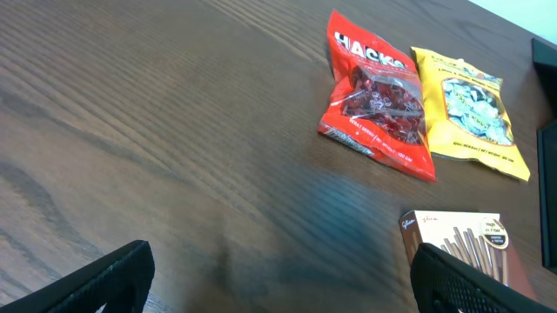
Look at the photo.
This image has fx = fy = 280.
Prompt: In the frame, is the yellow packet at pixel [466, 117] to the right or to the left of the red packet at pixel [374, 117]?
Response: right

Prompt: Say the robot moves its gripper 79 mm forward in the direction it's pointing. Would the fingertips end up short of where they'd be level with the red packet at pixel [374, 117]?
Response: Yes.

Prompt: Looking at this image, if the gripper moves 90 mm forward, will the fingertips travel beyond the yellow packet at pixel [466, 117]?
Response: No.

